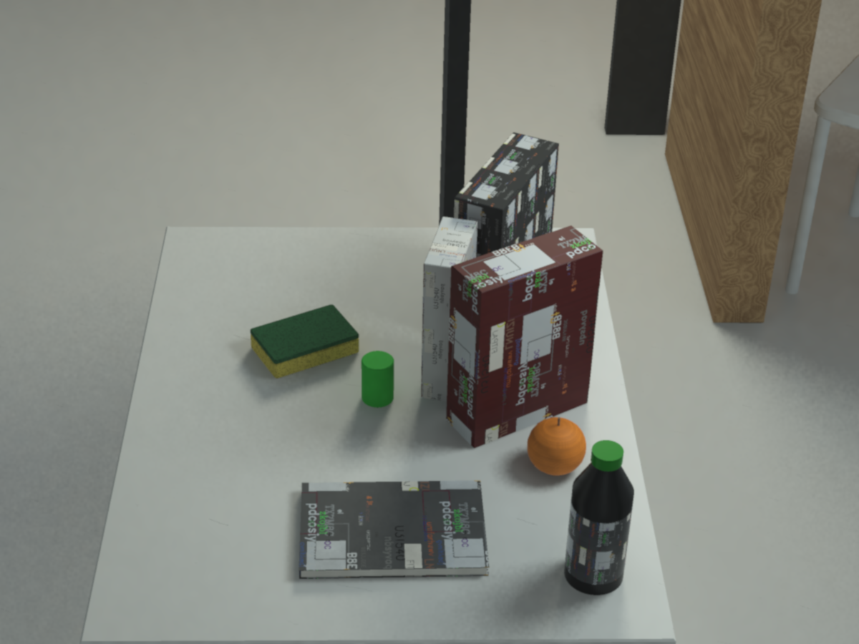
Query: What's the range from the camera to the cylinder at (377, 378)? Use a full sentence.
Result: The cylinder at (377, 378) is at a depth of 1.74 metres.
Query: Estimate depth: the bottle at (599, 522). Use a full sentence.
Result: Relative to the camera, the bottle at (599, 522) sits at a depth of 1.48 metres.
Query: Looking at this photo, what's the depth of the point at (48, 594)? Use a full sentence.
Result: The point at (48, 594) has a depth from the camera of 2.64 metres.
Query: Work out how far the book at (392, 529) is from the camera's viewpoint. Use a full sentence.
Result: The camera is separated from the book at (392, 529) by 1.59 metres.
Query: Which of these two is further from the camera: the point at (738, 343), the sponge at (304, 340)? Use a full sentence.
Result: Between the point at (738, 343) and the sponge at (304, 340), the object deeper in the scene is the point at (738, 343).
Query: Estimate how far from the lens the point at (603, 305) is. Use a full sentence.
Result: From the viewpoint of this photo, the point at (603, 305) is 1.94 metres away.
Query: I need to know which is nearer the camera, the point at (16, 605) or the point at (447, 330). Use a full sentence.
Result: Comparing the point at (16, 605) with the point at (447, 330), the nearer to the camera is the point at (447, 330).
